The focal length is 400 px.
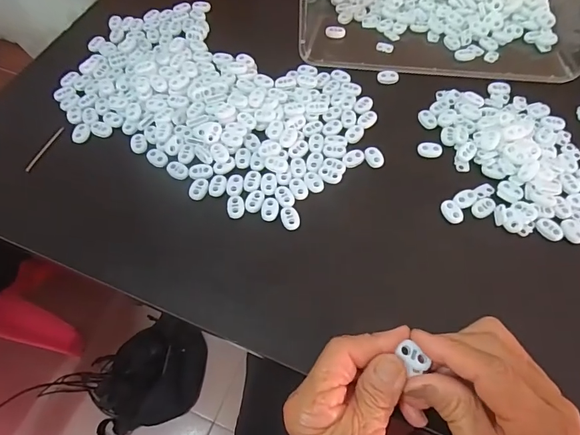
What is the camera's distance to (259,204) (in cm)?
36.6

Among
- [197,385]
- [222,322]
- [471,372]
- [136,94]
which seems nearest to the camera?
[471,372]

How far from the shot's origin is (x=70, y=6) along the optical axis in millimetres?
806

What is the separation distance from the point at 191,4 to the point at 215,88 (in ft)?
0.529

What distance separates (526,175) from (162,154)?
34.0 cm

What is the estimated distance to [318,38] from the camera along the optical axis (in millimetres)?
467

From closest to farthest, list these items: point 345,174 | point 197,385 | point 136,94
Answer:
point 345,174 < point 136,94 < point 197,385

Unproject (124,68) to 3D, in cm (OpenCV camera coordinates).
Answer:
(-18.5, -16.6, 45.0)

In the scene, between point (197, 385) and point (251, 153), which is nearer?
point (251, 153)

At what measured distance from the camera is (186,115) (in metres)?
0.410

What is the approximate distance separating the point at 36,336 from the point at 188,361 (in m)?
0.351

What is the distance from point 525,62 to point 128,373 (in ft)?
3.261

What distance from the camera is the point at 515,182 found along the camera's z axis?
36.9 centimetres

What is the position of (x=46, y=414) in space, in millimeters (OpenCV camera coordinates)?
(-625, 505, 1038)

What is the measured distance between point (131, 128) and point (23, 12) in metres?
0.500

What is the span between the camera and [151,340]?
999 mm

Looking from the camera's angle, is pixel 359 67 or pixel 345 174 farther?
pixel 359 67

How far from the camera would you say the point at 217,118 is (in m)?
0.403

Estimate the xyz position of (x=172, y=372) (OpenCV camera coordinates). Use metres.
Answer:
(-0.287, 0.378, 0.989)

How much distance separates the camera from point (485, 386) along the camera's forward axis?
208 millimetres

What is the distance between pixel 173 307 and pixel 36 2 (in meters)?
0.705

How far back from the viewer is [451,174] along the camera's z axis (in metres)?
0.383

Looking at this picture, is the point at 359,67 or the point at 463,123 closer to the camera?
the point at 463,123
